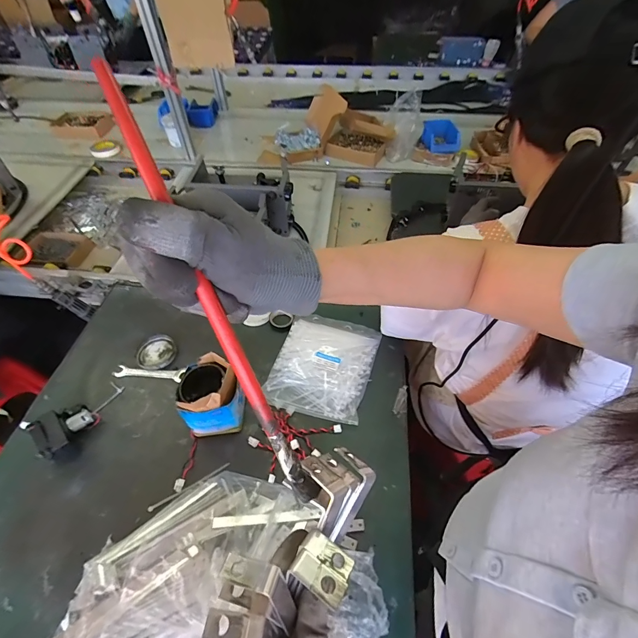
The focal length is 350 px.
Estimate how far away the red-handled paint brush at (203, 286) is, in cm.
20.0
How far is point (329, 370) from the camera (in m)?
0.752
